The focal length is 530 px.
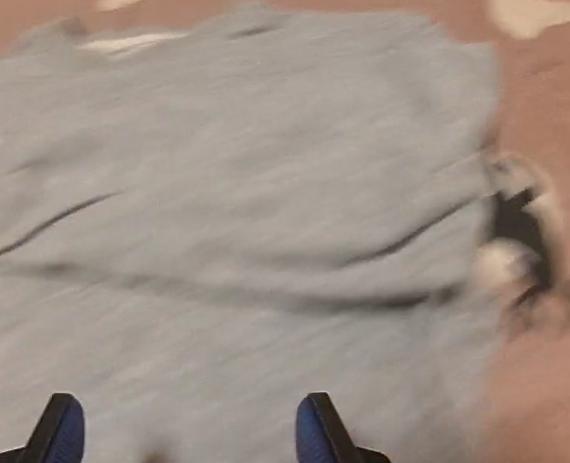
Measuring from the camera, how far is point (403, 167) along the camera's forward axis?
0.206 metres

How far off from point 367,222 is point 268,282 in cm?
4.3

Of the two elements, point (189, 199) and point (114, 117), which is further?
point (114, 117)

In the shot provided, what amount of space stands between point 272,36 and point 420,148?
13.8 centimetres

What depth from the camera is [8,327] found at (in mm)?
186

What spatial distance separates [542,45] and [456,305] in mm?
194

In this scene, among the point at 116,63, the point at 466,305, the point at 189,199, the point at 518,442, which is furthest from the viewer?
the point at 116,63

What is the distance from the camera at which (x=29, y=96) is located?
0.315 metres

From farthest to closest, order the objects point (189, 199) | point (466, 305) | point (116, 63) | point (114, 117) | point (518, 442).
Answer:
point (116, 63), point (114, 117), point (189, 199), point (466, 305), point (518, 442)

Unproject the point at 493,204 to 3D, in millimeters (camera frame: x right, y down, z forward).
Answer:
(83, -11, 198)

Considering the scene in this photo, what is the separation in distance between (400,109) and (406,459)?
0.152 metres

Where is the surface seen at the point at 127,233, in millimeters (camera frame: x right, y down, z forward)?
(-65, 0, 213)

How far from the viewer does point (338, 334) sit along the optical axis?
0.165m

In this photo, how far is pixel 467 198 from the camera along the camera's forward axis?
0.187 meters

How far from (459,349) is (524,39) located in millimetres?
214

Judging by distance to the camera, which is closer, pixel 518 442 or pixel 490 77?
pixel 518 442

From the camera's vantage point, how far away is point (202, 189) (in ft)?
0.729

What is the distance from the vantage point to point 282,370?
0.524 feet

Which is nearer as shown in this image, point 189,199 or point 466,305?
point 466,305

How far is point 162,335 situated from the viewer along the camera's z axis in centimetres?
17.5

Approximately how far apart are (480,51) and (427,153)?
8.4 centimetres

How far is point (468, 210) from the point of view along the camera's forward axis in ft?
0.602

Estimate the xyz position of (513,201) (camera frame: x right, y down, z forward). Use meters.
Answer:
(0.094, -0.013, 0.201)
